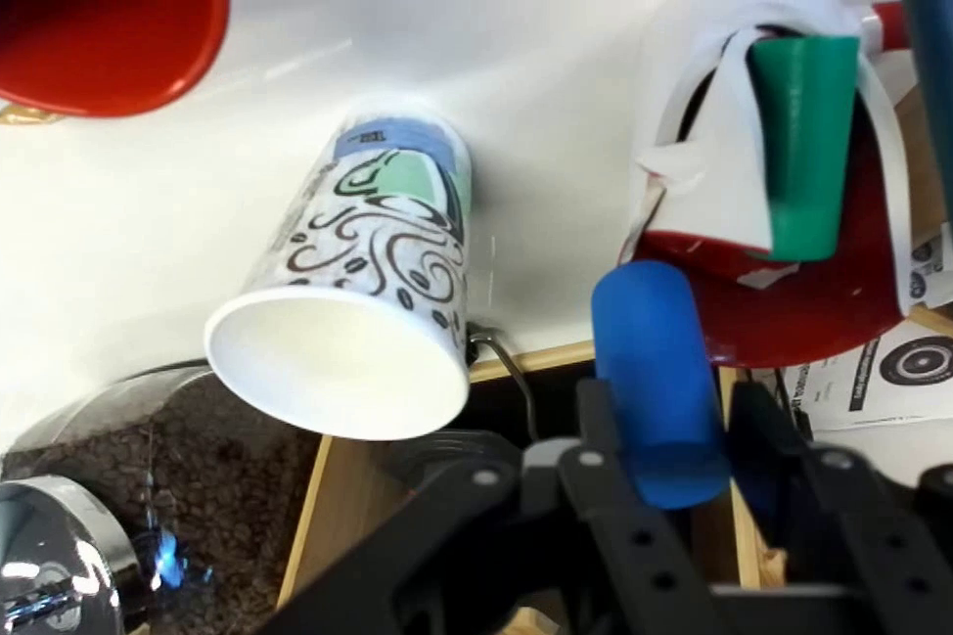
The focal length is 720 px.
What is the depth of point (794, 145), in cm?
20.0
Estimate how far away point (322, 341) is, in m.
0.268
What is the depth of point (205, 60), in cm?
15.4
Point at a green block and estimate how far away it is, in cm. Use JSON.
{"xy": [806, 147], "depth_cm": 19.9}
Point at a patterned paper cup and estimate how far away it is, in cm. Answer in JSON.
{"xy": [367, 294], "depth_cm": 21.6}
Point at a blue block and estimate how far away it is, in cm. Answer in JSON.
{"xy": [656, 363], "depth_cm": 17.2}
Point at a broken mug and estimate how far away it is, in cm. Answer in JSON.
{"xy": [871, 264], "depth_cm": 22.1}
